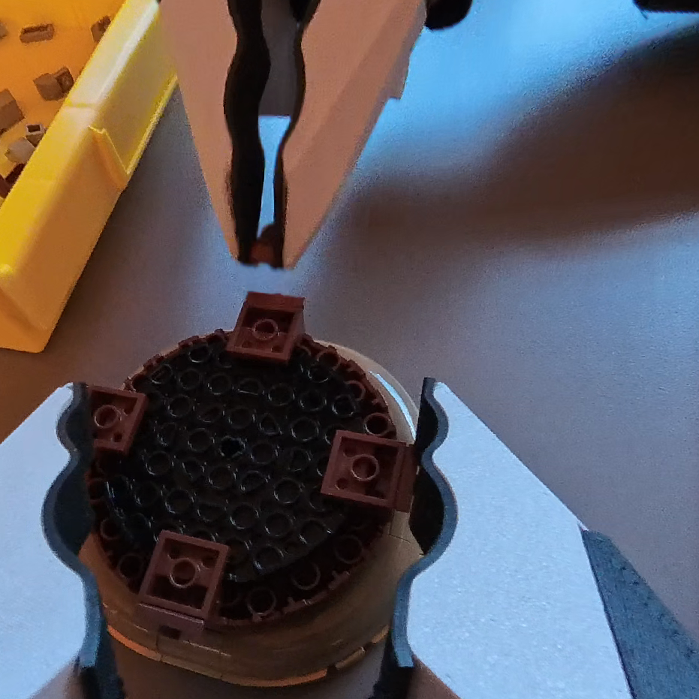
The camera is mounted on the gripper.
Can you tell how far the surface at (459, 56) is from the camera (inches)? About 11.2 inches.
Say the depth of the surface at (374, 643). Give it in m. 0.147 metres from the camera.
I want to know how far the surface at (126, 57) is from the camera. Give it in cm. Depth: 20.8 centimetres.
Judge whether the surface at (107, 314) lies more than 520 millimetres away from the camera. no
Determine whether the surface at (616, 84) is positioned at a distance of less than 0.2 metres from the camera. no
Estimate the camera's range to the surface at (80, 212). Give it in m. I'd say 0.188 metres.
